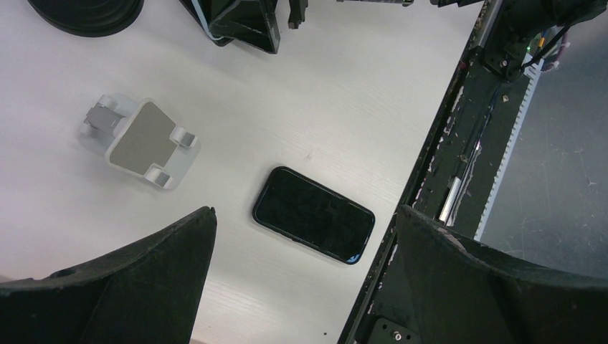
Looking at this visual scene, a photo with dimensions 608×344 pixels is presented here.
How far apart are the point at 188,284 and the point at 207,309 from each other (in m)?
0.272

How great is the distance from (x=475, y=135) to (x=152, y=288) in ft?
1.626

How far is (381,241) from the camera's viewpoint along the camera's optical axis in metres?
0.419

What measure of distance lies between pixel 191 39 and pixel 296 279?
1.036 ft

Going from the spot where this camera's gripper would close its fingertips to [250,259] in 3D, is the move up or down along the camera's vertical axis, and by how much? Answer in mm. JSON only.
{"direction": "down", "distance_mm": 85}

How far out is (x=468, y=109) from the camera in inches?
18.59

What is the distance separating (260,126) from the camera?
38.1 centimetres

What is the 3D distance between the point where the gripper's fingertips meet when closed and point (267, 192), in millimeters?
225

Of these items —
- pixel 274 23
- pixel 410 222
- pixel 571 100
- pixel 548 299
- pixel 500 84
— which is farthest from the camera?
pixel 571 100

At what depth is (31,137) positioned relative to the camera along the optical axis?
12.35 inches

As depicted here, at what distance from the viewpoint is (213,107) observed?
14.42 inches

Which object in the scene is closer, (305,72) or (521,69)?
(305,72)

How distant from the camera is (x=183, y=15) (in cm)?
36.4

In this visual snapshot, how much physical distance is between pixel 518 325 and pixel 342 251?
1.096 ft

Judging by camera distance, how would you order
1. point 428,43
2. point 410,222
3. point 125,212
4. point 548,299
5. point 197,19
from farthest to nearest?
1. point 428,43
2. point 197,19
3. point 125,212
4. point 410,222
5. point 548,299

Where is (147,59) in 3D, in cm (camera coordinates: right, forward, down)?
(-18.4, 35.0, -12.9)

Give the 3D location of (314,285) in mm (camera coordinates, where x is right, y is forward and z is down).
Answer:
(7, 387, 141)

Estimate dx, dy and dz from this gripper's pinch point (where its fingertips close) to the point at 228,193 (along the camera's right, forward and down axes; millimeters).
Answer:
(-93, 216, 5)

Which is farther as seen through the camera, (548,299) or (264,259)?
(264,259)

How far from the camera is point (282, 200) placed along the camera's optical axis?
0.374 metres

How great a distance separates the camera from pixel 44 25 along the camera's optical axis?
32.4cm

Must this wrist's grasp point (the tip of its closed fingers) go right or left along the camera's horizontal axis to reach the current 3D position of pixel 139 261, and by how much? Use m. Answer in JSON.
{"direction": "left", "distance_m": 0.044}

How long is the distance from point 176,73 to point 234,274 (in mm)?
244

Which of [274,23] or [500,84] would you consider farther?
[500,84]

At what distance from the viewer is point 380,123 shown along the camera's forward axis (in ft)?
1.405

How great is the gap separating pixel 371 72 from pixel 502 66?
227 millimetres

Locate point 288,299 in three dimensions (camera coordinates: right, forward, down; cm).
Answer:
(-2.5, 37.7, 15.4)
